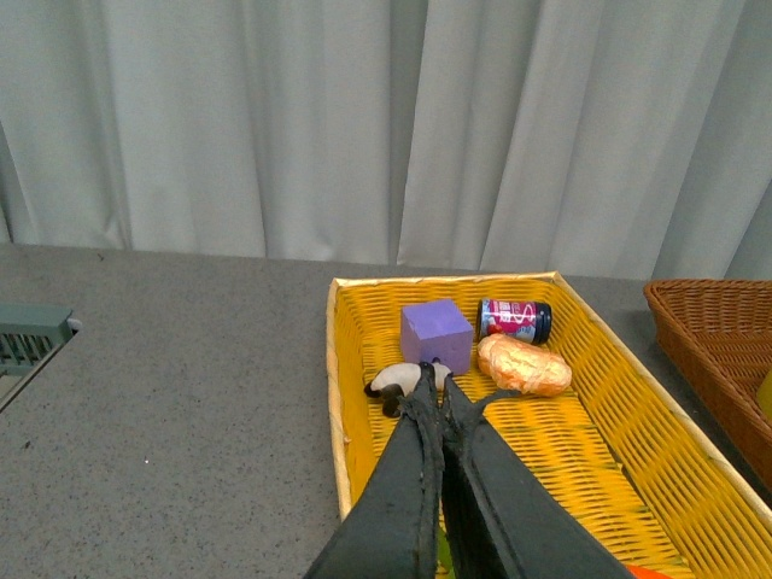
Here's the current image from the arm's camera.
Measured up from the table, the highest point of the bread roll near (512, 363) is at 5.8 cm.
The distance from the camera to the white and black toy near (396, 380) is 44.4 cm.
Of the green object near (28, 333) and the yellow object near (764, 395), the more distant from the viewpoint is the green object.
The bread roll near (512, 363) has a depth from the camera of 46.1 cm.
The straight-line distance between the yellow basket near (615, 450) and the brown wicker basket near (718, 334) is 27.8 cm.
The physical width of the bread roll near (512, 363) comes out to 4.7 cm.
